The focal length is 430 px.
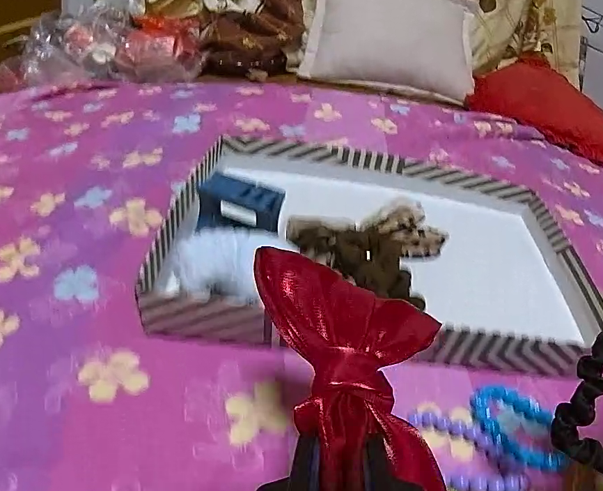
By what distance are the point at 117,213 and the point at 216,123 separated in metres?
0.247

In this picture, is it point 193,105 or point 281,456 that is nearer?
point 281,456

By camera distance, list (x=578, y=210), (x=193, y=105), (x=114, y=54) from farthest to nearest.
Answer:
(x=114, y=54), (x=193, y=105), (x=578, y=210)

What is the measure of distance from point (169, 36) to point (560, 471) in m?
0.966

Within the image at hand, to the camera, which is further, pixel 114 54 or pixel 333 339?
pixel 114 54

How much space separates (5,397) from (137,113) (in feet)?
1.557

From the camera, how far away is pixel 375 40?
2.923 ft

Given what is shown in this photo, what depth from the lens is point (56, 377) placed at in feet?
0.731

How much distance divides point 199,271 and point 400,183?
0.258 meters

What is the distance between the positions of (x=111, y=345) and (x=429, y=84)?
0.880m

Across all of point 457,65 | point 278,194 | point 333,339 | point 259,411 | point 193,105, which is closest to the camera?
point 333,339

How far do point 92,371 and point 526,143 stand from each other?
2.410 feet

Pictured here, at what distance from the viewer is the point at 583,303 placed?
0.297m

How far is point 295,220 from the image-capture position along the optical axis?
31.5cm

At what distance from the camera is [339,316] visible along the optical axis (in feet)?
0.458

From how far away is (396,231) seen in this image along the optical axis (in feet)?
1.091

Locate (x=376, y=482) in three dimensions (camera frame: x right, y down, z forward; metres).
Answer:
(0.017, 0.055, 0.088)

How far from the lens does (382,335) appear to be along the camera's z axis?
13.7cm

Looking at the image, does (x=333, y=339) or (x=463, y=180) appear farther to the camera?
(x=463, y=180)

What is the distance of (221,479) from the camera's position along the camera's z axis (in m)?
0.185

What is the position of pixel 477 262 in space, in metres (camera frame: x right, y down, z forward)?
(0.151, 0.011, 0.349)

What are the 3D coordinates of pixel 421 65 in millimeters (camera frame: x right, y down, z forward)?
(256, -419, 891)

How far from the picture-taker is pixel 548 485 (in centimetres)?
18.6
